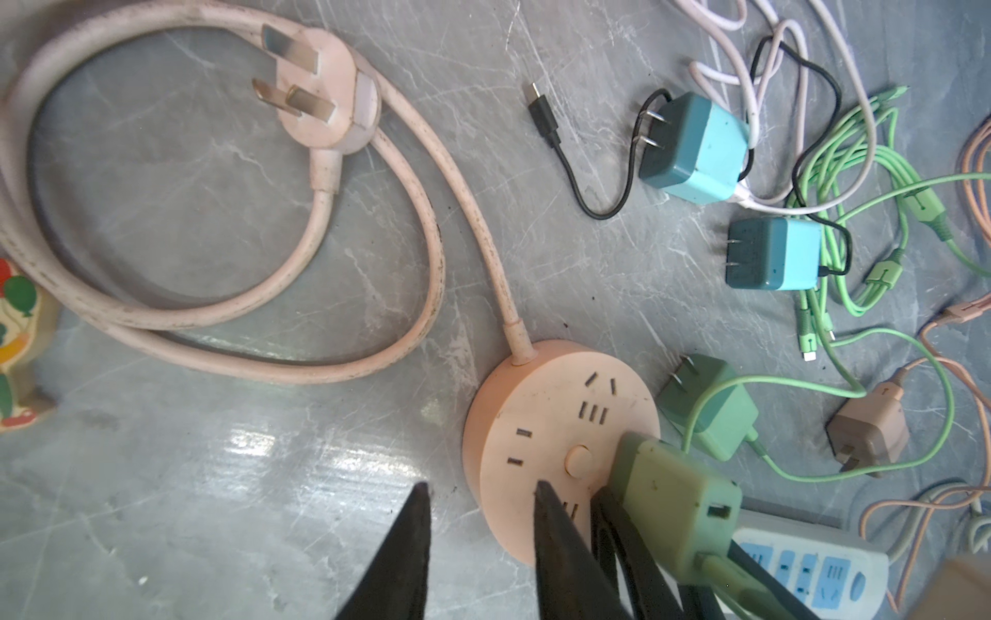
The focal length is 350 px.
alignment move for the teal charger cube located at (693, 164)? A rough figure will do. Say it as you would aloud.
Eleven centimetres right, seven centimetres up
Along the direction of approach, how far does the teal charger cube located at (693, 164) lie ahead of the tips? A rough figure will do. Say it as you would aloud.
Thirteen centimetres
